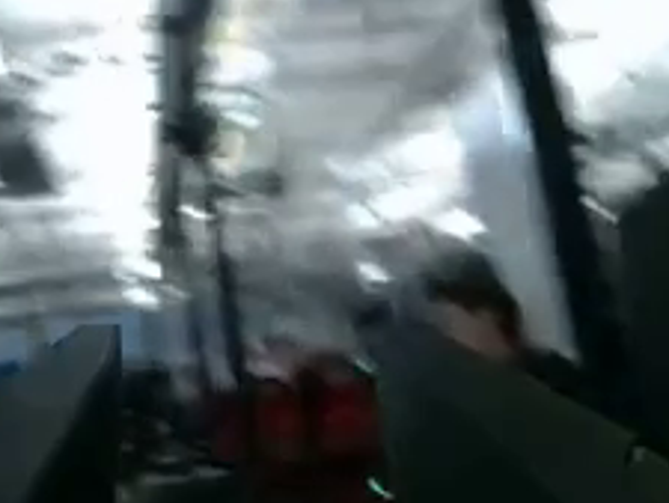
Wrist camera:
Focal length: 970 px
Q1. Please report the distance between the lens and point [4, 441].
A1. around 3 in

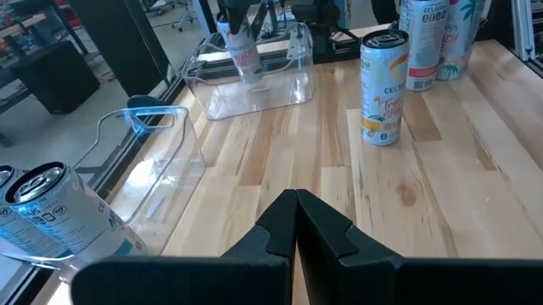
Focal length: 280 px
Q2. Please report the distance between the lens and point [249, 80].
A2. around 22 in

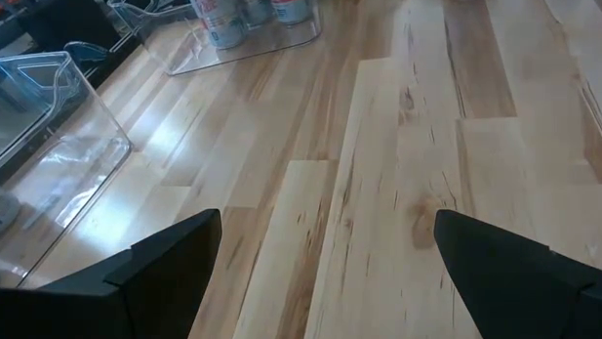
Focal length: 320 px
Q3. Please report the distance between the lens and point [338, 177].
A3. around 10 in

